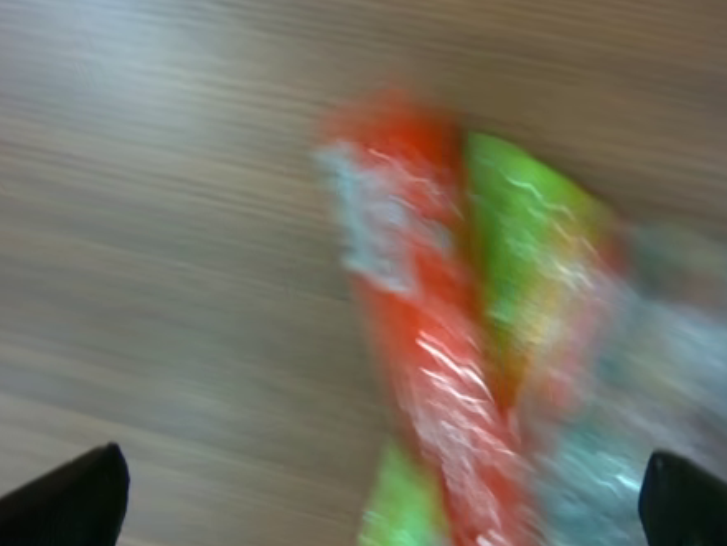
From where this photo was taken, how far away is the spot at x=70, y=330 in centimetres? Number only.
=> 17.9
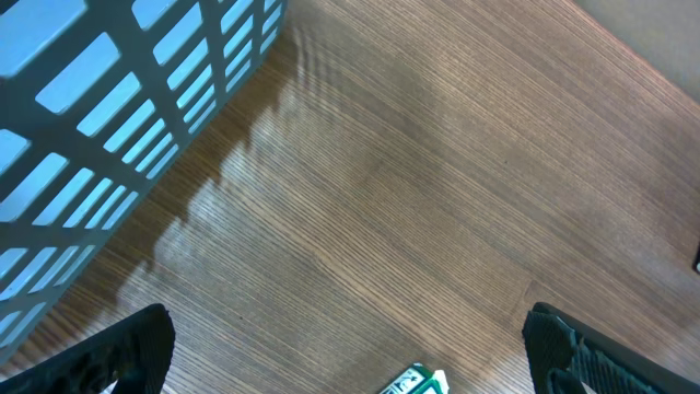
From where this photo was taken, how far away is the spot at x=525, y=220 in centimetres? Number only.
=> 31.3
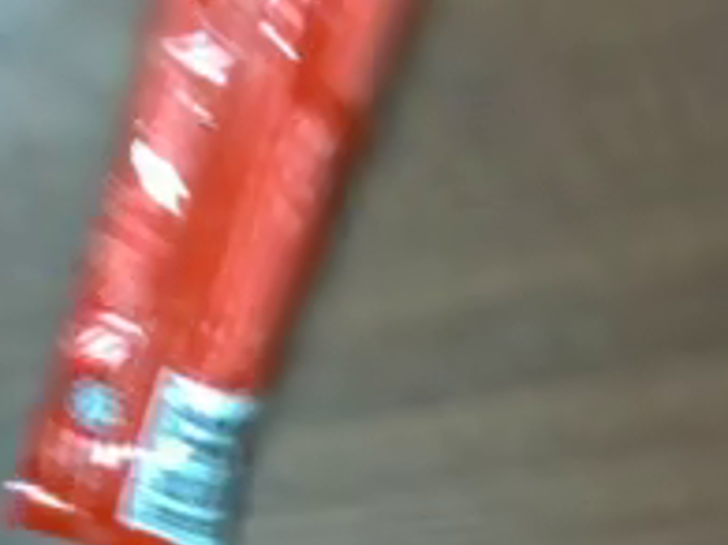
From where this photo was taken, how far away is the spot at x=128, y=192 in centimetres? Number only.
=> 16.8
